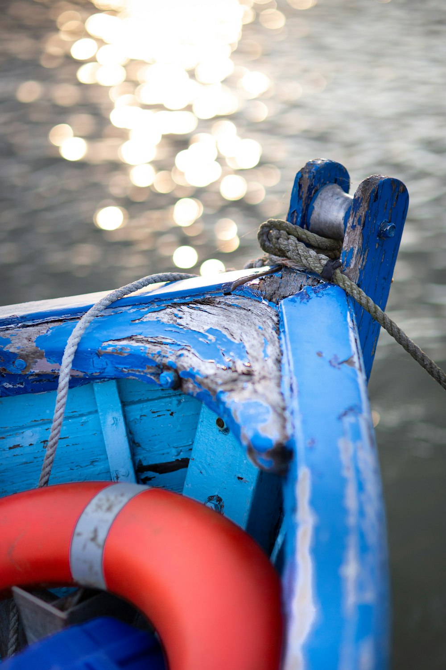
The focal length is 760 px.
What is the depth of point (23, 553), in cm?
84.6
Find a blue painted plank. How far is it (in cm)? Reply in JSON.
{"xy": [372, 250], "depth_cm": 100.0}
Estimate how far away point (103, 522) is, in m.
0.829
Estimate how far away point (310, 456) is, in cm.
74.3
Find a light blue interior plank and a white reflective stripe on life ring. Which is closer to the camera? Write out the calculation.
Light blue interior plank: pixel (233, 481), depth ≈ 100.9 cm
White reflective stripe on life ring: pixel (97, 533), depth ≈ 82.9 cm
Comparison: 82.9 < 100.9
Closer: white reflective stripe on life ring
